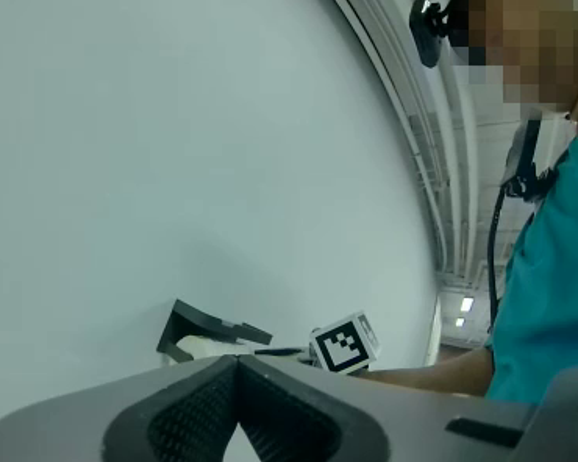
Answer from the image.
Q1. In the actual world, point 156,114 is how far from point 61,362?
A1. The direct distance between point 156,114 and point 61,362 works out to 41.8 cm.

Q2. Work out how far point 266,136 is from point 105,264.
A2. The distance from point 266,136 to point 105,264 is 44.1 cm.

Q3. Determine the additional camera distance of point 335,208 over point 266,136.
A3. Depth-wise, point 335,208 exceeds point 266,136 by 25.6 cm.

Q4. Guess how far point 61,362 is from the lens.
A4. Relative to the camera, point 61,362 sits at a depth of 20.1 cm.

Q5. depth of point 311,74
A5. Point 311,74 has a depth from the camera of 73.5 cm.

